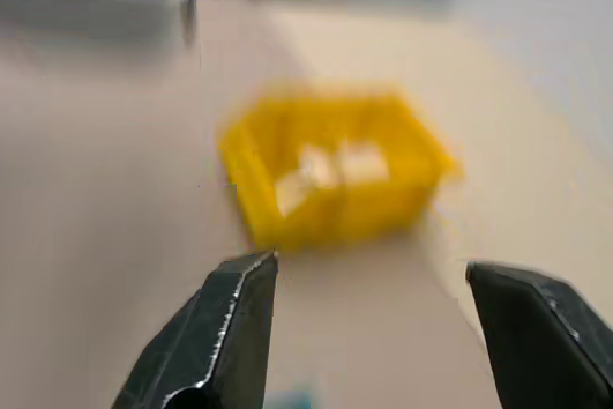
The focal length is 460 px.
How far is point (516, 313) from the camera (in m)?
0.08
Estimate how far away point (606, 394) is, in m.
0.06
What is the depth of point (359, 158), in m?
0.42
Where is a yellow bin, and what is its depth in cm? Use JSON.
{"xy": [335, 162], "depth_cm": 39.9}
